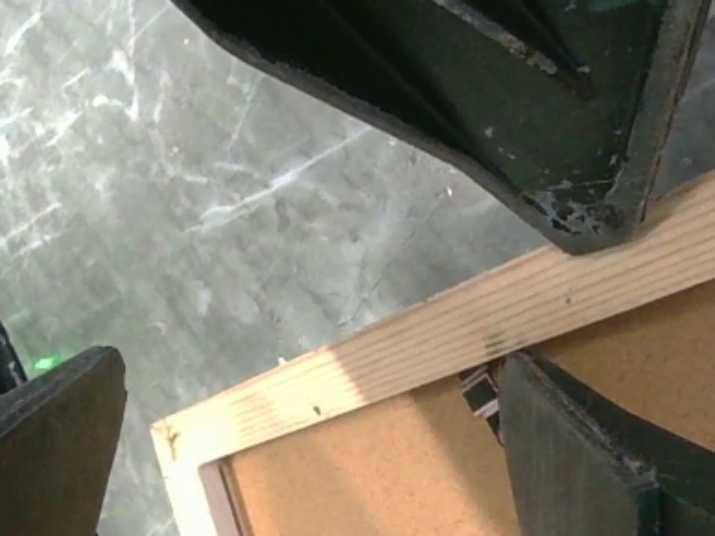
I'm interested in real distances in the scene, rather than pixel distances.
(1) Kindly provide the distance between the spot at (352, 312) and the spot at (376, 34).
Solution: They're about 10.0cm apart.
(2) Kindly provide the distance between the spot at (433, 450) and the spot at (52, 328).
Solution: They're about 17.2cm apart.
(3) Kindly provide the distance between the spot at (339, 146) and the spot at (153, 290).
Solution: They're about 8.6cm apart.
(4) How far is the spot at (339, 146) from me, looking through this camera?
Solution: I'd say 19.3cm.
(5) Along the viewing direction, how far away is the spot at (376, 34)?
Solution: Looks like 10.3cm.
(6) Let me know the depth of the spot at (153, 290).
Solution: It's 24.5cm away.
